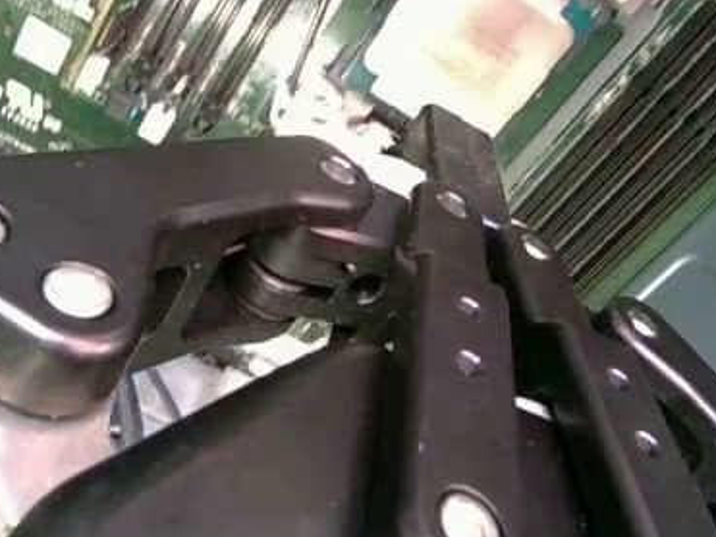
**Question:** Check: the cpu at pixel (x=485, y=31) nearer than 9.5 centimetres to camera? Reply YES or NO.
**Answer:** NO

**Question:** i need the depth for the spot at pixel (x=284, y=14)
Roughly is fine. Say it as you would aloud.
**Answer:** twenty centimetres

**Question:** I wonder if the spot at pixel (x=47, y=315) is further away from the camera than the spot at pixel (x=635, y=352). Reply YES or NO.
**Answer:** NO

**Question:** In this image, which is closer: the spot at pixel (x=354, y=43) or the spot at pixel (x=68, y=306)?
**Answer:** the spot at pixel (x=68, y=306)

**Question:** is the spot at pixel (x=381, y=271) more distant from the lens than the spot at pixel (x=105, y=420)
Reply YES or NO.
**Answer:** YES

